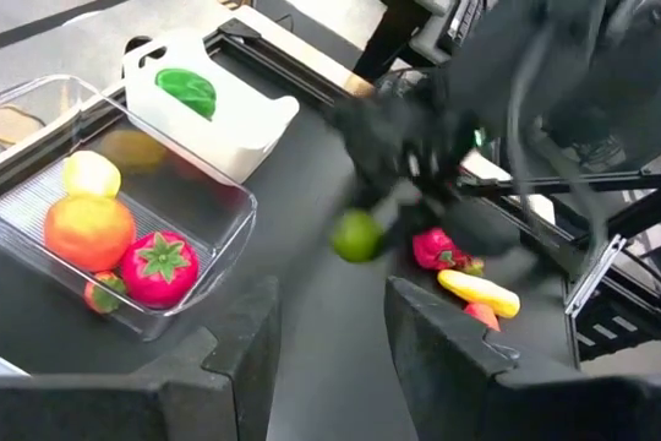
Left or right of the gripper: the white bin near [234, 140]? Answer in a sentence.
To reach the white bin, the hand has to go left.
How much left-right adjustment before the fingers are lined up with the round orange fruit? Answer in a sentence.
The off-center distance of the round orange fruit from the gripper centerline is 19.1 cm left.
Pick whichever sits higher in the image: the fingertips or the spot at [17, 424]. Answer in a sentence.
In the image, the fingertips appear higher than the spot at [17, 424].
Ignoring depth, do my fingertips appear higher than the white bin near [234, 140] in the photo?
No.
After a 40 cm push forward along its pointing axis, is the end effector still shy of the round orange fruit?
No
